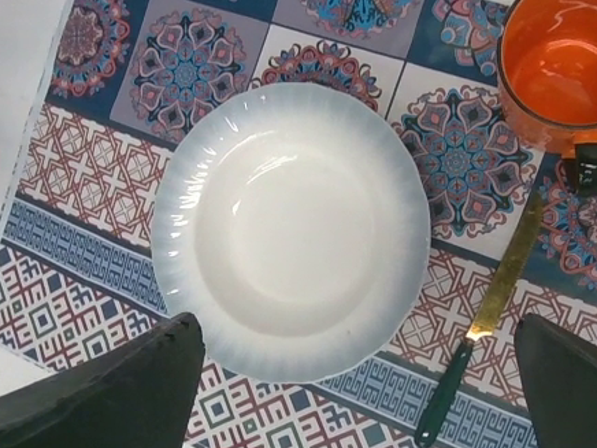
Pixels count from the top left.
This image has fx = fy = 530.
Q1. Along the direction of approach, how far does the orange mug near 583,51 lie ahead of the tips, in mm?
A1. About 252 millimetres.

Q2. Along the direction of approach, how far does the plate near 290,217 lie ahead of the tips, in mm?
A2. About 198 millimetres.

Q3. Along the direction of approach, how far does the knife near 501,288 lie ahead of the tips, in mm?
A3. About 139 millimetres.

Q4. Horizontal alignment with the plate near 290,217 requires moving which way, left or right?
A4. Left.

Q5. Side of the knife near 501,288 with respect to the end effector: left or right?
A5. Right.

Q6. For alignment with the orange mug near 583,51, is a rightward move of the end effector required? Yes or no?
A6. Yes.

